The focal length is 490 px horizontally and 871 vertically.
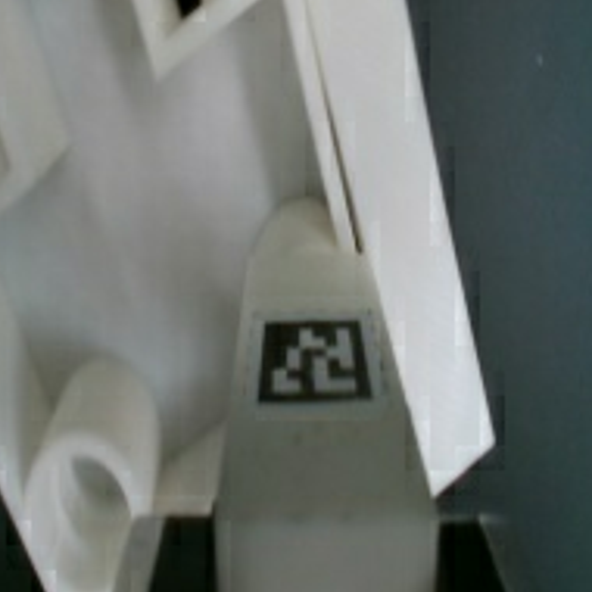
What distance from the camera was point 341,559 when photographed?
6.8cm

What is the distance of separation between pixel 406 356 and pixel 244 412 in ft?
0.221

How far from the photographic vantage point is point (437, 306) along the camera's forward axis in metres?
0.132

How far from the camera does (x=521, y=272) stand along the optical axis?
0.164 m

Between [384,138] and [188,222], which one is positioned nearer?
[384,138]

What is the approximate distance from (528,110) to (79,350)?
145mm

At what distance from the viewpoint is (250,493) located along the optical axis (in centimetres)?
6.9

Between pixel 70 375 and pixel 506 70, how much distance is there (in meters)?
0.145

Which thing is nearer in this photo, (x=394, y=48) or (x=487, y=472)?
(x=394, y=48)

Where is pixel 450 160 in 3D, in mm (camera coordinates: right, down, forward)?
(48, -24, 153)

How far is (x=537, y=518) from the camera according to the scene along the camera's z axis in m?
0.185

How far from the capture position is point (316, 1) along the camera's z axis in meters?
0.114

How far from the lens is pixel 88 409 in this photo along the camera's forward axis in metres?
0.140

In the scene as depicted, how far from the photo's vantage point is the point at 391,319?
5.18 inches

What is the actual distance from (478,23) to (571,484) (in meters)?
0.104

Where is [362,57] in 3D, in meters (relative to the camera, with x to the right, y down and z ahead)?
(0.016, -0.032, 0.117)

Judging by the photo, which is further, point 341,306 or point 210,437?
point 210,437

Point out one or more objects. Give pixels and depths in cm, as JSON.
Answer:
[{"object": "tagged post", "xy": [316, 353], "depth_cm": 8.8}]
